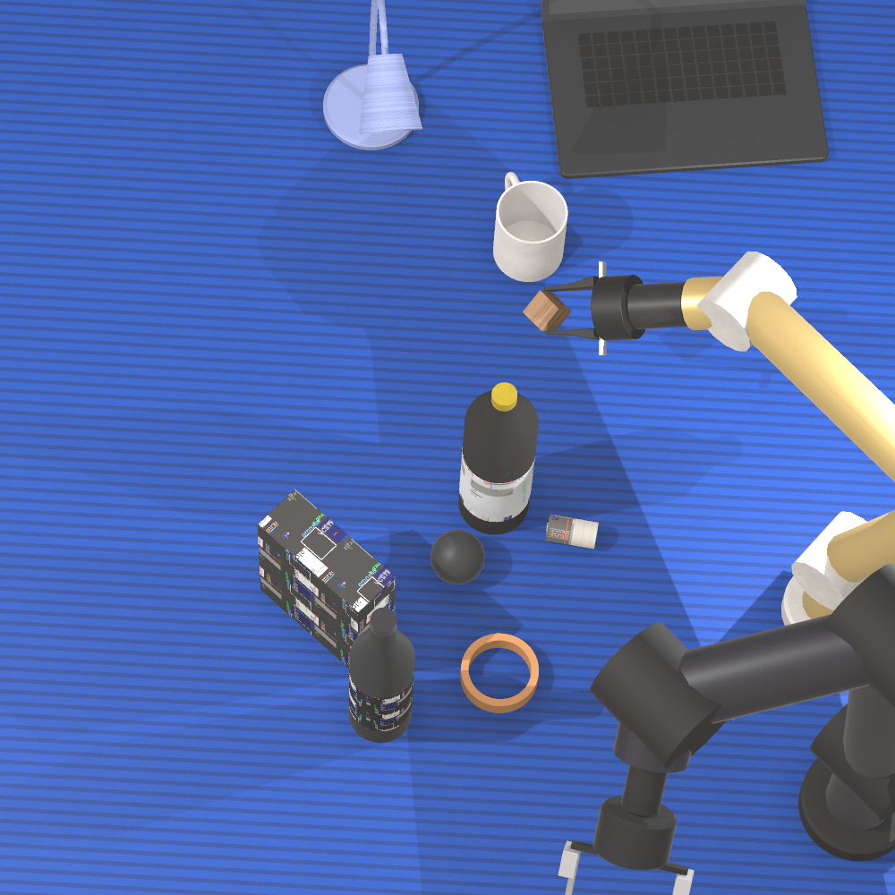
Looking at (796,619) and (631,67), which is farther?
(631,67)

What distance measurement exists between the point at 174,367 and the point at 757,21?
2.994 ft

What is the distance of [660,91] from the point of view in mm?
4664

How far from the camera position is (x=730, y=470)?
4.452m

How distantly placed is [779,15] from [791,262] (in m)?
0.363

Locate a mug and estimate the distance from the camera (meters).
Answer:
(529, 229), 4.582 meters

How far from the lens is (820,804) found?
13.891 ft

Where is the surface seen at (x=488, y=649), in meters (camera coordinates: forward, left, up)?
(4.342, -0.050, -0.246)

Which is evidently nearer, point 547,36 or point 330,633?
point 330,633

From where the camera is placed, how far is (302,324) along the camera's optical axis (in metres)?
4.520

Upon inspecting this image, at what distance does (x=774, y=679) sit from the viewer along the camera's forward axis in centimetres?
365.7

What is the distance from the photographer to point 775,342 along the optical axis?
13.430 feet

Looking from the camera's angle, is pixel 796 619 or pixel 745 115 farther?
pixel 745 115

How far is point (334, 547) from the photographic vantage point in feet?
13.691

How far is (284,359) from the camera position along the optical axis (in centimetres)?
449.9

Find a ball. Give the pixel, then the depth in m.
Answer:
[457, 557], 4.322 m

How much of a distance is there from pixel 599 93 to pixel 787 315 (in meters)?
0.663

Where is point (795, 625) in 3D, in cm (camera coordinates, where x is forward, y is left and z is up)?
(368.0, -35.9, -18.3)

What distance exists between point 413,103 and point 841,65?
745 mm
